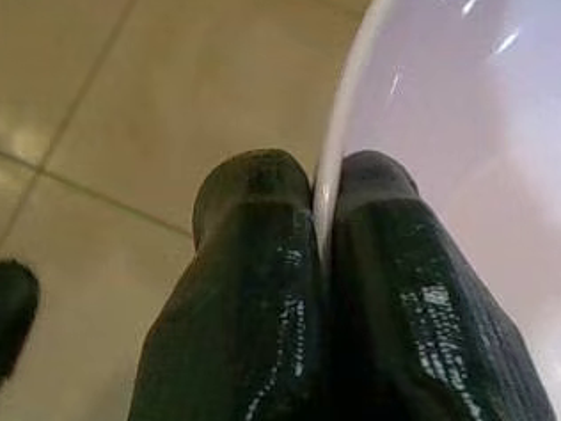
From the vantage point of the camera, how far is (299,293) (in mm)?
65

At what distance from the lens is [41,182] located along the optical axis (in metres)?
0.739

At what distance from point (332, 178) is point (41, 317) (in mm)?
678

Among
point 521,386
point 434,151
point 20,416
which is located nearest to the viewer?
point 521,386

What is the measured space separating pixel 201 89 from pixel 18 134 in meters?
0.197

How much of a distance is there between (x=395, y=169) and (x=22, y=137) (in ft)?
2.384

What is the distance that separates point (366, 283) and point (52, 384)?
68.1cm

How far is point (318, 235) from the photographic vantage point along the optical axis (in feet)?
0.248

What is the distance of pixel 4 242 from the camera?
72.5 centimetres

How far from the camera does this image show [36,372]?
694 millimetres

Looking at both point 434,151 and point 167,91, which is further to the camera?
point 167,91

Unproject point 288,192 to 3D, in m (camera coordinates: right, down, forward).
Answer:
(0.001, -0.002, 0.080)

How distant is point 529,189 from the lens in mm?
129

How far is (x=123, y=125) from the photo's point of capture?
758mm

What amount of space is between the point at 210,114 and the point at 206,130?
19 millimetres

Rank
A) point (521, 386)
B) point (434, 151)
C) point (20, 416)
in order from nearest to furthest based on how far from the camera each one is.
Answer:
point (521, 386)
point (434, 151)
point (20, 416)

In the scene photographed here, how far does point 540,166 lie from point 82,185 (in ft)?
2.155

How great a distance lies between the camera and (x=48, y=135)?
29.66 inches

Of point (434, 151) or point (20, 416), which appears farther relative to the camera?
point (20, 416)

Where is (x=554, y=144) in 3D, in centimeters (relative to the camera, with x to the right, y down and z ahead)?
(5.0, -1.2, 13.0)

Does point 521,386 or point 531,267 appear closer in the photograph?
point 521,386

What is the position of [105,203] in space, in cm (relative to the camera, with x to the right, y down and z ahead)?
(-17.7, -0.8, 73.4)

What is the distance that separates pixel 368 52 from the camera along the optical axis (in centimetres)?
9.2
